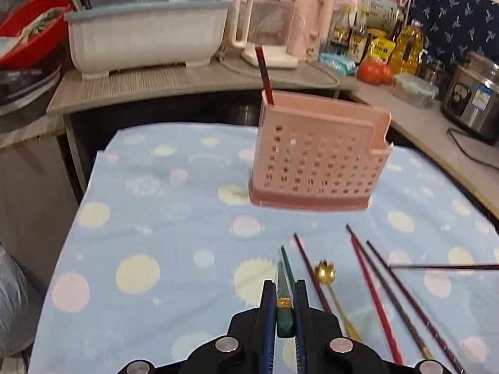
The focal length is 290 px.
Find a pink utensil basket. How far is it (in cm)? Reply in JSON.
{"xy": [321, 152], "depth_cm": 35.7}
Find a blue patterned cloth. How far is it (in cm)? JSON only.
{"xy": [460, 22], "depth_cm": 86.1}
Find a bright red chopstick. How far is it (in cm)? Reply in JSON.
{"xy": [355, 245], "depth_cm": 37.8}
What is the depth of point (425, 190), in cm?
52.8
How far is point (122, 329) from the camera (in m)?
0.234
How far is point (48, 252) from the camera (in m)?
0.663
